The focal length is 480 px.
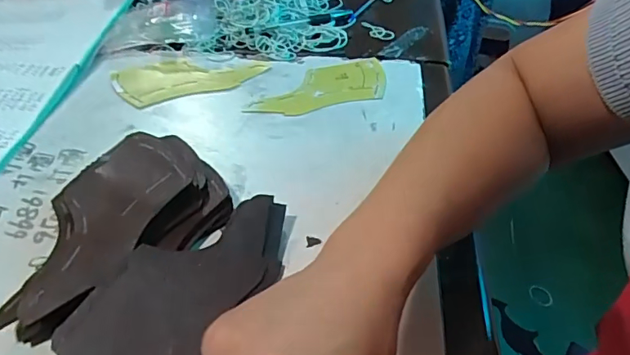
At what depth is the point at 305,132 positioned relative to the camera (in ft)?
1.413

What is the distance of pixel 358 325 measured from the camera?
193mm

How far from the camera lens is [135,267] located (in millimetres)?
301

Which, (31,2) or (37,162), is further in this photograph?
(31,2)

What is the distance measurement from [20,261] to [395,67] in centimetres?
37.9

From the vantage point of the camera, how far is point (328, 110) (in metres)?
0.453

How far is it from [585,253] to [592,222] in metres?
0.077

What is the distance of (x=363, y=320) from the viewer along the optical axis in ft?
0.642

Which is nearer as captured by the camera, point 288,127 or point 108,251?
point 108,251

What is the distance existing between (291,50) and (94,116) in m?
0.218

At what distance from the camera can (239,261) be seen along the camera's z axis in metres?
0.311

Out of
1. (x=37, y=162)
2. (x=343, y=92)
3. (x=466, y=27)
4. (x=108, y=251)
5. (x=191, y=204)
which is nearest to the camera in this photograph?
(x=108, y=251)

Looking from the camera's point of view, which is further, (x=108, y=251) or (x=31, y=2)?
(x=31, y=2)

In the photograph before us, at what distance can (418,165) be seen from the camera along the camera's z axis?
0.275 m

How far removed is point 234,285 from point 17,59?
39.4 centimetres

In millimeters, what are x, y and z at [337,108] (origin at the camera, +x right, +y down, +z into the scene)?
(21, -66, 455)

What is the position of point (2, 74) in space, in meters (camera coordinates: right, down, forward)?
(-0.319, -0.105, 0.492)

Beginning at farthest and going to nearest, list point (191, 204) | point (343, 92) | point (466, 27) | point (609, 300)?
point (466, 27) → point (609, 300) → point (343, 92) → point (191, 204)

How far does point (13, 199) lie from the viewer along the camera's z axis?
38.3cm

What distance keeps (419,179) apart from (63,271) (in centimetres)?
22.3

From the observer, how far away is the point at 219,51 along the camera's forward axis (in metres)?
0.542

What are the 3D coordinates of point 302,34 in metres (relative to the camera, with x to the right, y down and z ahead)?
(-0.014, -0.165, 0.554)

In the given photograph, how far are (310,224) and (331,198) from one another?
29 mm
